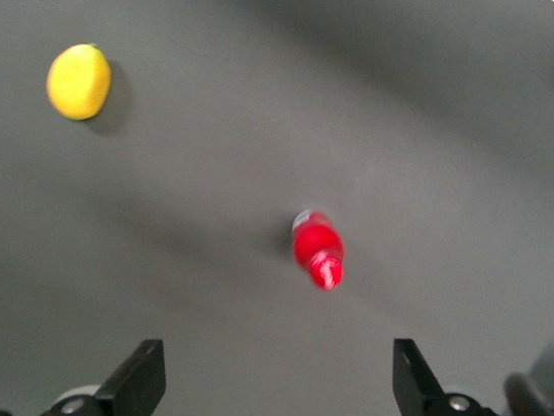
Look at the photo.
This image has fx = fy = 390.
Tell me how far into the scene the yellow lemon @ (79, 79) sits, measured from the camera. 41.2 centimeters
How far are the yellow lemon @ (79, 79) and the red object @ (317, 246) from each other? 31.1 centimeters
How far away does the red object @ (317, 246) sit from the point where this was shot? 34.8 centimeters
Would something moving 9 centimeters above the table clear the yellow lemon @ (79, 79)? yes
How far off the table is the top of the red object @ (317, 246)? 18.0 centimeters
